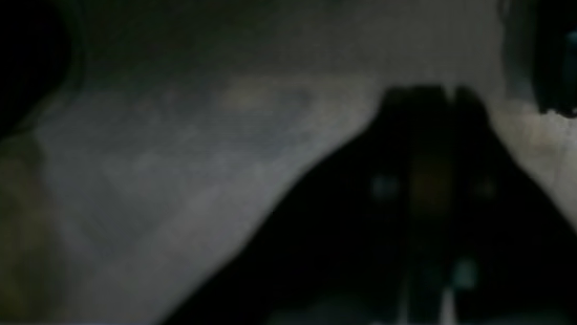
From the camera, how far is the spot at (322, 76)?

361 mm

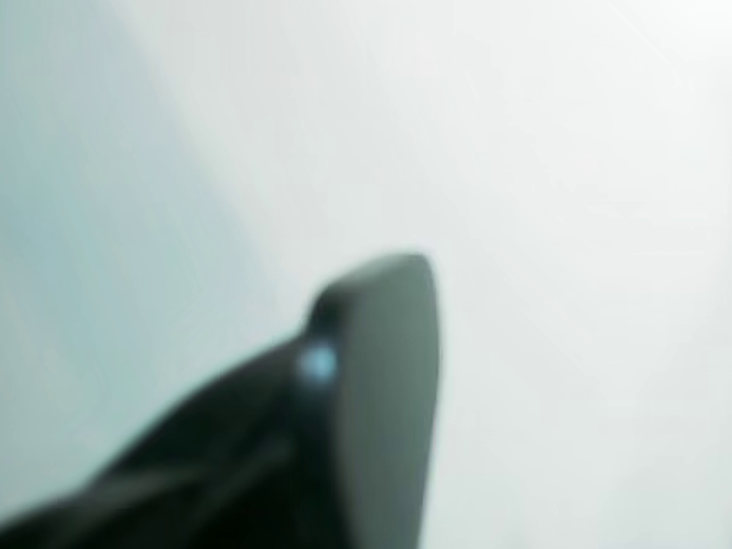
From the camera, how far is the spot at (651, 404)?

192 mm

